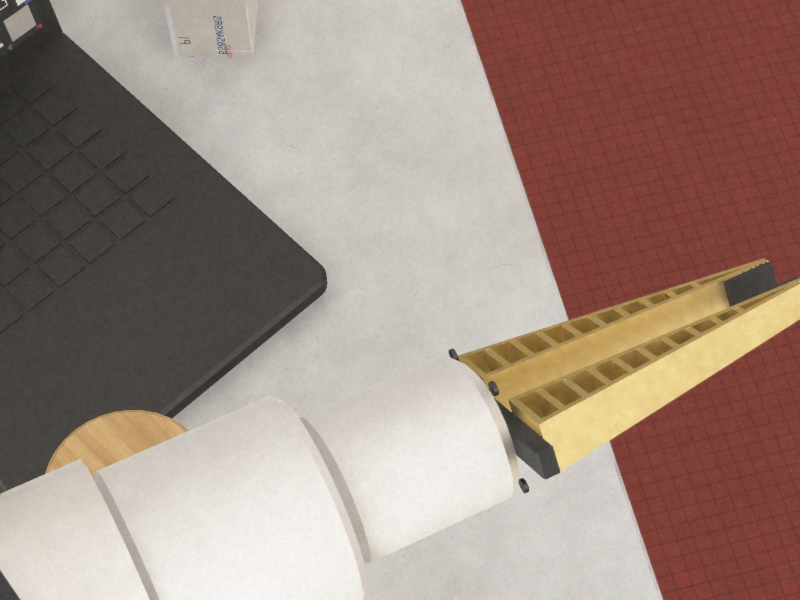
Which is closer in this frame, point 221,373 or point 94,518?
point 94,518

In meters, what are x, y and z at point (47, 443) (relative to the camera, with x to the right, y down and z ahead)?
(-0.162, 0.066, 0.927)

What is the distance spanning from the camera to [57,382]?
0.94m

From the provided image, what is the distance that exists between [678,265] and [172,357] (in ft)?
2.86

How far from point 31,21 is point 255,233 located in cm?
16.9

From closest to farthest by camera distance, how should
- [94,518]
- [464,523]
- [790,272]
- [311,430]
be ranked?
[94,518]
[311,430]
[464,523]
[790,272]

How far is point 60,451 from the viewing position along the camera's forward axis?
80.5cm

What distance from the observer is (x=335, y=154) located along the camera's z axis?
1.02 meters

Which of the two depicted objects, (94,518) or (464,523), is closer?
(94,518)

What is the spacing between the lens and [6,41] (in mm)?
1026

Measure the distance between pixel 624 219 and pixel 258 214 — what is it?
82.9 cm

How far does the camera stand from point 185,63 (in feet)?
3.44

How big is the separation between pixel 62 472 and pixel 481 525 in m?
0.33

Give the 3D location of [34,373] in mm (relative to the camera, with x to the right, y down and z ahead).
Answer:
(-171, 34, 946)

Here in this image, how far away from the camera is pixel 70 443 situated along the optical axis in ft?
2.65

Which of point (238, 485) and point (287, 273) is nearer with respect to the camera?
point (238, 485)

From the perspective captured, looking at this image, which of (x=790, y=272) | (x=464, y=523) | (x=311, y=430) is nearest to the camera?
(x=311, y=430)

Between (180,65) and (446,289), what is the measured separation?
19.4 cm

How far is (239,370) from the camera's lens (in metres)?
0.96

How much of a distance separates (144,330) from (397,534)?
357 mm

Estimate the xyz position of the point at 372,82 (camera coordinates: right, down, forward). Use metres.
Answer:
(-0.014, -0.112, 1.041)

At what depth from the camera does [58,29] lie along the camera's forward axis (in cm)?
104.7

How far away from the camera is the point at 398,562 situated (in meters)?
0.91
